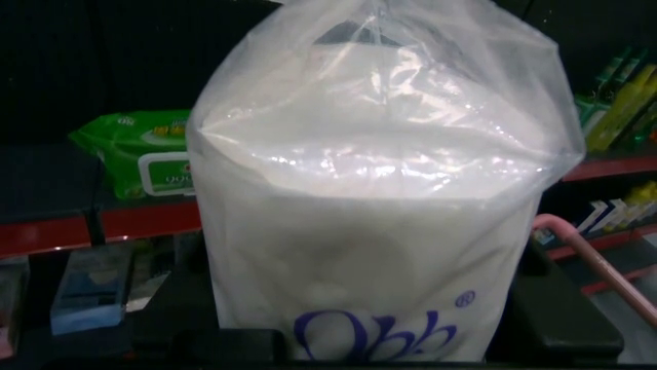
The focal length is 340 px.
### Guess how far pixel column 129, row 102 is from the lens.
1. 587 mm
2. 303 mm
1

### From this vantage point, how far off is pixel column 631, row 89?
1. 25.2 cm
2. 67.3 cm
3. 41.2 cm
2

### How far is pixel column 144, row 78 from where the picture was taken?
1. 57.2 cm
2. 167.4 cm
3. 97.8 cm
1

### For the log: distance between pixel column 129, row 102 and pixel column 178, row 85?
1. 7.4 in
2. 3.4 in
2

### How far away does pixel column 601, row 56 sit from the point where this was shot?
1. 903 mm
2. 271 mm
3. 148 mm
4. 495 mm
1

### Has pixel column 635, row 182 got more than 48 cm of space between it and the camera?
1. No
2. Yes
2

